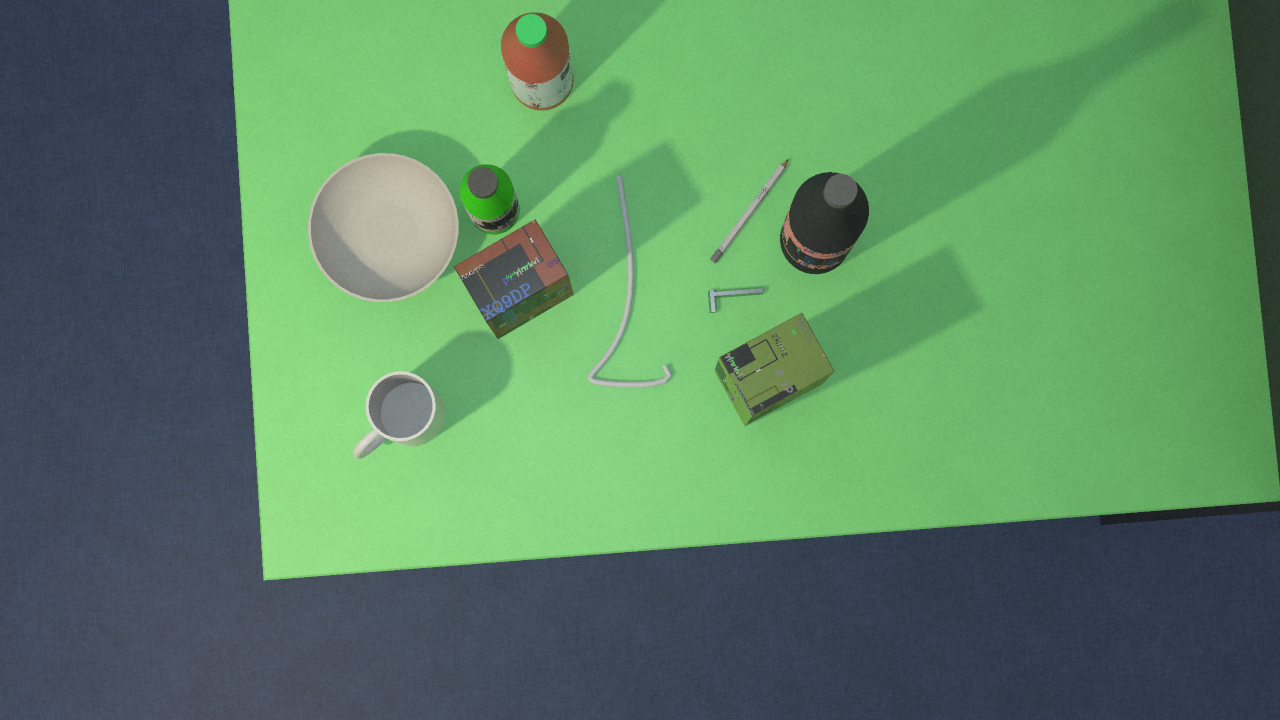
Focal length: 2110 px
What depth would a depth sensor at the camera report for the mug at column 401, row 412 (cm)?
224

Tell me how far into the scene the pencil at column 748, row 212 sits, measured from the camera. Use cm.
225

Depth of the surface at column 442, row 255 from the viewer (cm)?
223

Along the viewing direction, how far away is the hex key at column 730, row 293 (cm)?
224

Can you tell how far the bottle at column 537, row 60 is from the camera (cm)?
210

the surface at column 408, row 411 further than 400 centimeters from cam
No

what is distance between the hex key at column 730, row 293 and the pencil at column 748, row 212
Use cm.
9

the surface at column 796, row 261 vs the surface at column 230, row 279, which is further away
surface at column 230, row 279

